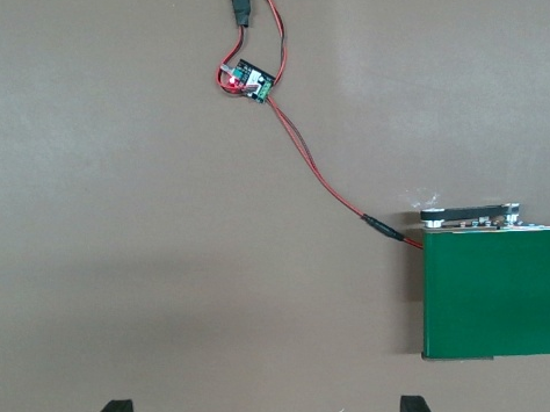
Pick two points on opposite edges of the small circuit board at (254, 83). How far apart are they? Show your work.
Physical size ≈ 5.1 cm
Edge pixels: (232, 70), (268, 91)
Apparent size = √((268 − 232)² + (91 − 70)²) = 42 px
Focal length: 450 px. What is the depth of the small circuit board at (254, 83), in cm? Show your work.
Depth = focal length × physical size / apparent size = 450 × 5.1 / 42 = 54.6 cm
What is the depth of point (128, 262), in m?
0.59
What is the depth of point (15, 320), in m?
0.61
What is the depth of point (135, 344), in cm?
60.8
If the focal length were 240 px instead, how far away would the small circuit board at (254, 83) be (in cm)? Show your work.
Depth = focal length × physical size / apparent size = 240 × 5.1 / 42 = 29.1 cm
